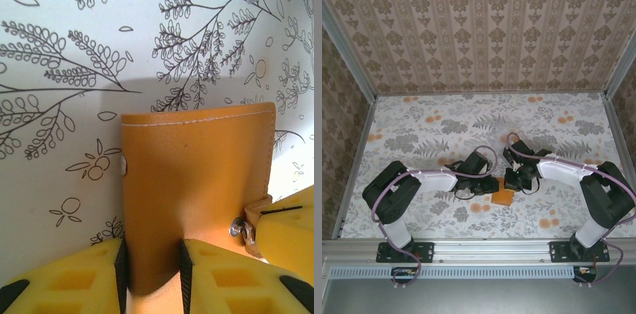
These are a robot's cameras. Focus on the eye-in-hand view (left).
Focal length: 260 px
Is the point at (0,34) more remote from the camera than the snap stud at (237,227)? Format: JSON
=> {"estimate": false}
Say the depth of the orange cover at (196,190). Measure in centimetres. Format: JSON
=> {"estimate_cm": 8.9}
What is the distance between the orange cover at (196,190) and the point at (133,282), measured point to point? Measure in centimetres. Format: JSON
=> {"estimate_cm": 3.8}
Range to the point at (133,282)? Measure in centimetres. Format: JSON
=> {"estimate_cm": 8.6}
